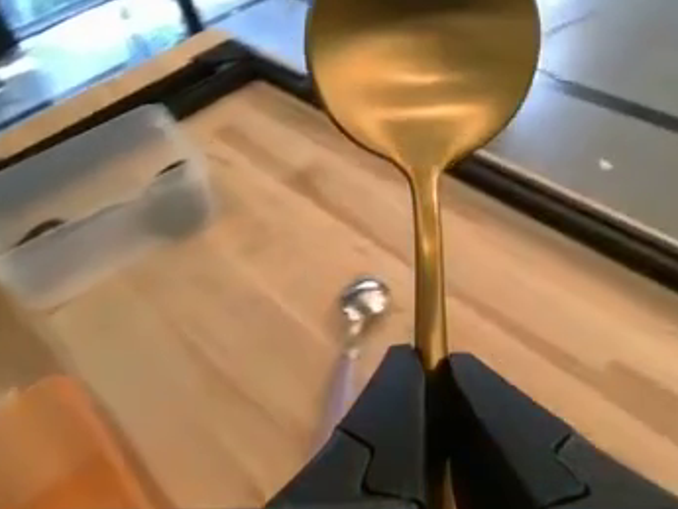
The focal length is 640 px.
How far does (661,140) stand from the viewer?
6.095 ft

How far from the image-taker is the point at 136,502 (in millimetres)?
384

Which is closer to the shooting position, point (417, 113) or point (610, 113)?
point (417, 113)

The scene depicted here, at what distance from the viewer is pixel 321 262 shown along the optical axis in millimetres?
501

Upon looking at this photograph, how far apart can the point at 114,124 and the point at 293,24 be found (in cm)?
245.6

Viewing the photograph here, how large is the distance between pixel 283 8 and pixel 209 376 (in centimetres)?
291.3

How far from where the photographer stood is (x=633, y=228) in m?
0.443

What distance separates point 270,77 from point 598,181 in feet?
4.404

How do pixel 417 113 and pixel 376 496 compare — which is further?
pixel 417 113

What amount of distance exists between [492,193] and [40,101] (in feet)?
8.826

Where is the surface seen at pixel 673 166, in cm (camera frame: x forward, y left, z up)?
(177.0, -96.5, 25.6)

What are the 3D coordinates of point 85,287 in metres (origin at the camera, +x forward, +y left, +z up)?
(0.538, 0.207, -0.028)

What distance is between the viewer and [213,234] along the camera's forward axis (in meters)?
0.555

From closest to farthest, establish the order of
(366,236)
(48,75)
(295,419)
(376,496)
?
(376,496), (295,419), (366,236), (48,75)

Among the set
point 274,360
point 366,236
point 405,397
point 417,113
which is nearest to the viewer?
point 405,397

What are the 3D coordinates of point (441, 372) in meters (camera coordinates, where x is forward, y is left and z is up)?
(0.096, -0.016, -0.018)

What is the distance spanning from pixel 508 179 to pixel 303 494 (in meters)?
0.481

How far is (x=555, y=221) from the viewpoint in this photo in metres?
0.472

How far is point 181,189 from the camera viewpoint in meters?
0.539

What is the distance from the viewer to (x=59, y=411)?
0.386m

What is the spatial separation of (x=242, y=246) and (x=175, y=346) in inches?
4.17

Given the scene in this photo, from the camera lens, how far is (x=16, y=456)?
1.279 feet

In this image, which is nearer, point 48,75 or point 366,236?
point 366,236
